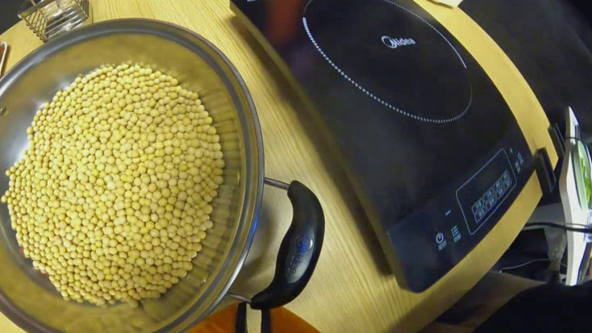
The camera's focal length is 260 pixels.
Question: What's the z-distance of the counter near [333, 276] from the camera, in millimeters? A rough figure will do. Reply in plain English.
Answer: The distance between the camera and the counter near [333, 276] comes out to 168 millimetres.

Question: distance from camera to the surface at [440, 164], in millimeters? A rough figure will do. Reply in plain English.
Answer: Relative to the camera, the surface at [440, 164] sits at a depth of 155 millimetres.

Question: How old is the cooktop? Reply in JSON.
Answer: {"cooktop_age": null, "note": "can't be told from the photo"}

Question: ok so the surface at [233, 164] and the surface at [341, 6], which one is further away from the camera in this shot
Reply in plain English.
Answer: Of the two, the surface at [233, 164] and the surface at [341, 6], the farther is the surface at [341, 6].

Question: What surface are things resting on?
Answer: A light wooden tabletop

Question: Depth estimate for the cooktop near [389, 99], please. Give it in millimeters. A rough figure will do. Reply in plain English.
Answer: The estimated depth of the cooktop near [389, 99] from the camera is 163 millimetres.

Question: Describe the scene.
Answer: A metal pot with a black handle holds a large heap of round, pale yellow beans. Beside it on a light wooden table is a black Midea cooktop with a control panel. A small wire holder is partly visible in the top left corner.

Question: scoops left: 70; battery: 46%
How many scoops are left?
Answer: 70 scoops

